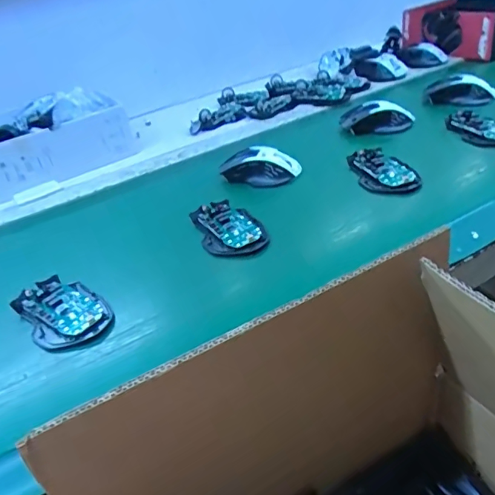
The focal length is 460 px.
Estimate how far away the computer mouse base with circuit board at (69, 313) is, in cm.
48.0
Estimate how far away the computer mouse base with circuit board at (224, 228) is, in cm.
55.8
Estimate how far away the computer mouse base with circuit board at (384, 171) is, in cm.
61.1
